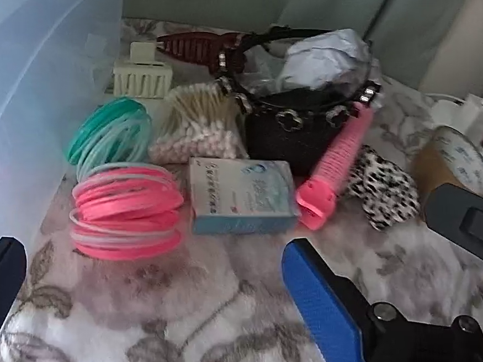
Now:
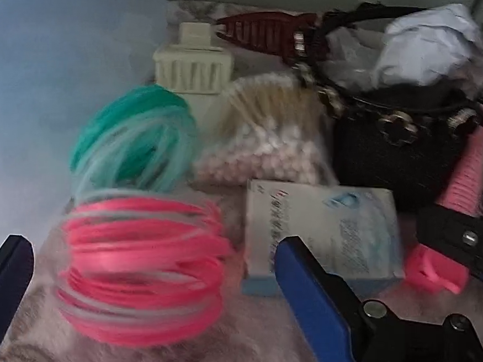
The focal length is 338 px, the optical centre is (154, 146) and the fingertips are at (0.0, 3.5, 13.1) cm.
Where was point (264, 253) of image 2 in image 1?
[204, 202]
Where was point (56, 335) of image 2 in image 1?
[68, 273]
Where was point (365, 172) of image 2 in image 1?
[267, 150]
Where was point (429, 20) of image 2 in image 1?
[319, 44]
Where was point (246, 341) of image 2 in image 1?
[198, 264]
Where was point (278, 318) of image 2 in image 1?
[218, 248]
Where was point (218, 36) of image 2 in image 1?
[159, 51]
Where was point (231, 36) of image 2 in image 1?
[169, 50]
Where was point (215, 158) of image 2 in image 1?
[164, 145]
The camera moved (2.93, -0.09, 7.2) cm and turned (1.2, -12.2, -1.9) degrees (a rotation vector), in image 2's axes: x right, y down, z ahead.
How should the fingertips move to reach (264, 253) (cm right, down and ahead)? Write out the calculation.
In image 1: (204, 202)
Lens distortion: too large to triangulate
Estimated depth ≈ 11.7 cm
Right of the camera ≈ 4.1 cm
Down from the camera ≈ 4.0 cm
Offset = (right, down, depth) - fingertips = (4.1, 4.0, 11.7) - (0.0, 3.5, 13.1) = (4.1, 0.5, -1.4) cm
Between the fingers? maybe
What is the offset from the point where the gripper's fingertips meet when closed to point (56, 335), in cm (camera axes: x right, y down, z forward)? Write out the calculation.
In image 1: (68, 273)
Lens distortion: large, but it mostly cancels out here
Without the rotation = (68, 273) rotated by (-1.2, 12.2, 1.9) degrees = (137, 275)
Disparity in x = 137 - 56 = 81 px
Pixels from centre = 137 - 154 = -17 px
Depth = (focal length * move right - pixels from centre * move ahead) / disparity = (338 * 2.93 - (-17) * 7.2) / 81 = (990.34 - (-122.4)) / 81 = 1112.74 / 81 = 13.7 cm
Right of the camera ≈ -4.6 cm
Down from the camera ≈ 9.0 cm
Offset = (right, down, depth) - fingertips = (-4.6, 9.0, 13.7) - (0.0, 3.5, 13.1) = (-4.6, 5.5, 0.6) cm
Between the fingers? no
